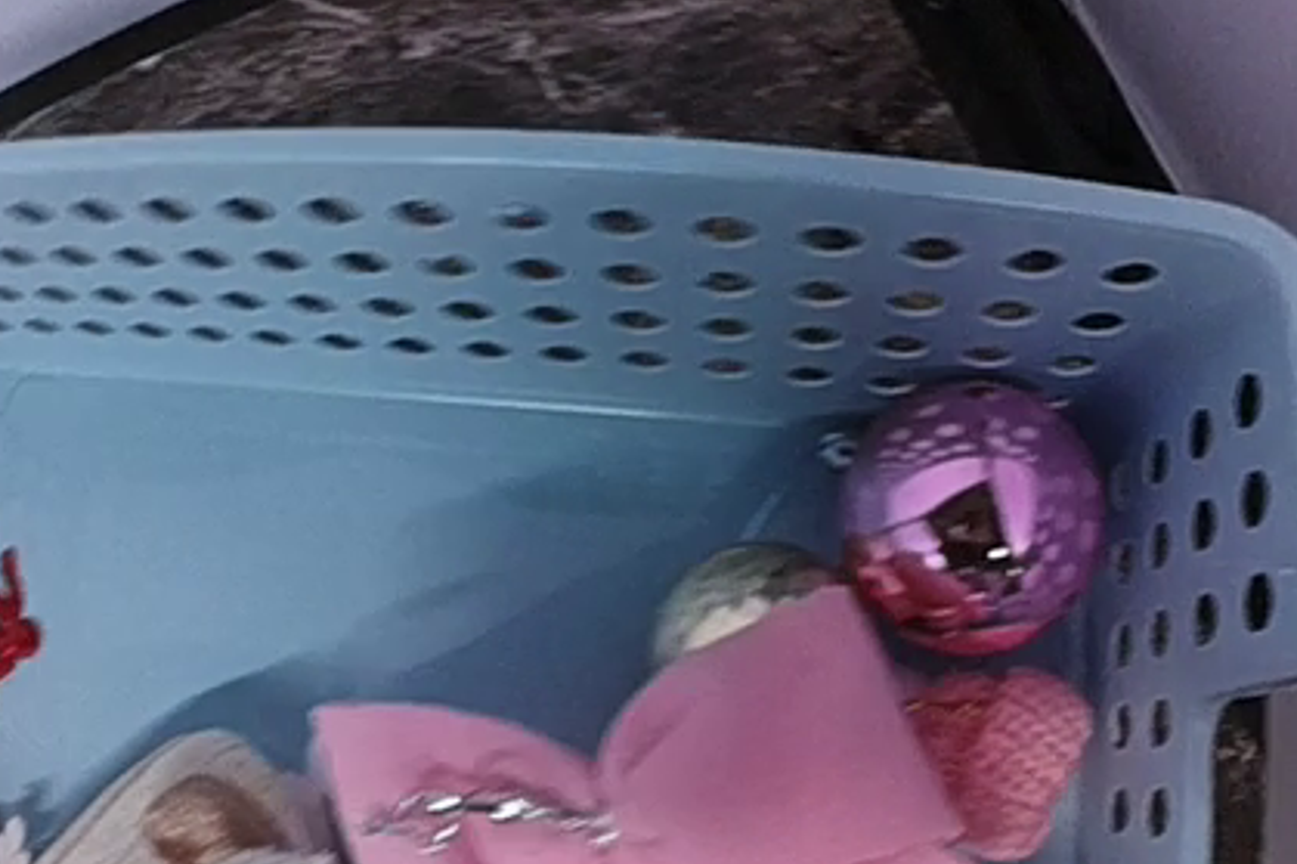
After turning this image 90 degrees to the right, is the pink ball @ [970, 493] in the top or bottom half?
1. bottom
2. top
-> 1
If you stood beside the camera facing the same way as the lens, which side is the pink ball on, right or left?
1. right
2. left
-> 1
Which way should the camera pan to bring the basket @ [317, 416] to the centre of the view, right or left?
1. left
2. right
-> 1
